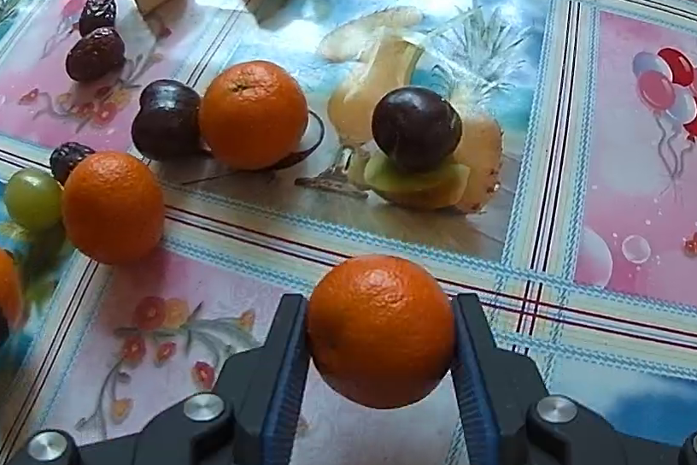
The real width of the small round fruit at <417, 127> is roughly 2.5 cm.
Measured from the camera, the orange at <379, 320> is 10.0 cm away.
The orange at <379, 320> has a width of 3.0 cm.
